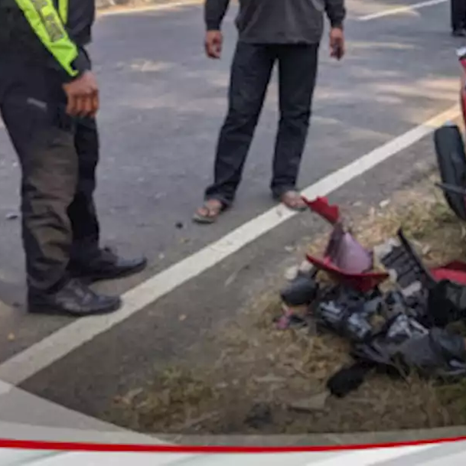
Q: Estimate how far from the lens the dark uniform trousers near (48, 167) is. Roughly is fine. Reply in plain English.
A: The dark uniform trousers near (48, 167) sits about 15 feet away.
